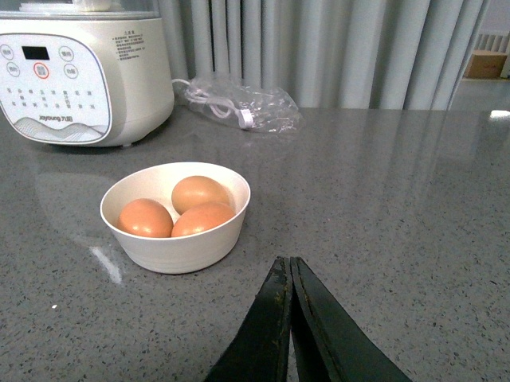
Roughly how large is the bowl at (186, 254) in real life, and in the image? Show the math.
Actual size ≈ 10.5 cm
Edge pixels: (102, 217), (243, 217)
Apparent size = 243 − 102 = 141 px
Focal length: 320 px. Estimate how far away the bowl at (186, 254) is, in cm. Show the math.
Distance from the camera = focal length × actual size ÷ apparent size = 320 × 10.5 ÷ 141 = 23.8 cm
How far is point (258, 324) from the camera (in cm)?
6.9
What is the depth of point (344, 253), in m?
0.270
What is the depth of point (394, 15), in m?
0.592
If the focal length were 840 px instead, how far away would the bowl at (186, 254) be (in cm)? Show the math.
Distance from the camera = focal length × actual size ÷ apparent size = 840 × 10.5 ÷ 141 = 62.6 cm
